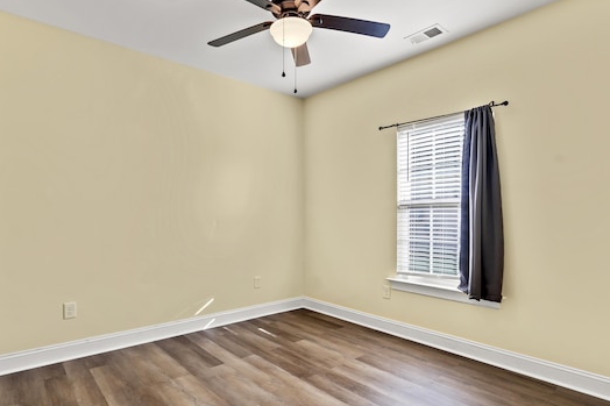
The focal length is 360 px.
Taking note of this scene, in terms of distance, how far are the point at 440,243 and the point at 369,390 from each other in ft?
4.93

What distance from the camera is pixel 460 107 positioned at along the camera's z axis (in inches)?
127

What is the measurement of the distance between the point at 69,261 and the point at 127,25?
1990mm

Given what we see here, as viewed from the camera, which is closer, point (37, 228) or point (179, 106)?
point (37, 228)

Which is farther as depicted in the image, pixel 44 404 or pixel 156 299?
pixel 156 299

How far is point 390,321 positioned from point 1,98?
3.88 m

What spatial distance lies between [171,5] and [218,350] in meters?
2.81

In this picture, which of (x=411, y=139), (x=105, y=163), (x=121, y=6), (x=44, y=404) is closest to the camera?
(x=44, y=404)

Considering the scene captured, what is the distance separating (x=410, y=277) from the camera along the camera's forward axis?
141 inches

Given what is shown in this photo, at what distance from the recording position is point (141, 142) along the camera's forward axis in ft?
10.6

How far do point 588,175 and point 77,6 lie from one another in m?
3.82

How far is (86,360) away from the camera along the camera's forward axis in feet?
9.13

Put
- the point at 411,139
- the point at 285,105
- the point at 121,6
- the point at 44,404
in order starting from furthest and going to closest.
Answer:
the point at 285,105 > the point at 411,139 > the point at 121,6 > the point at 44,404

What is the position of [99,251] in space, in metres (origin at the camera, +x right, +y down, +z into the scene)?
(-1.79, 0.43, 2.97)

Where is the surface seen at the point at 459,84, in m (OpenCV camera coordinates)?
(1.34, -1.04, 3.23)

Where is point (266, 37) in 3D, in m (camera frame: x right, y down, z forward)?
(-0.34, -1.42, 3.05)

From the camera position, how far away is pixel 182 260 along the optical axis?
3.51m

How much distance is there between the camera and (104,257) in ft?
9.84

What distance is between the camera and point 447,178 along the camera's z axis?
3.32m

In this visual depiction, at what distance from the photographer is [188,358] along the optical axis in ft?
9.46

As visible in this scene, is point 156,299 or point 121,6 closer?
point 121,6

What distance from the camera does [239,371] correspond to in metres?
2.69

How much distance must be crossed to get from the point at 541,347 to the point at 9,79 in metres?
4.45
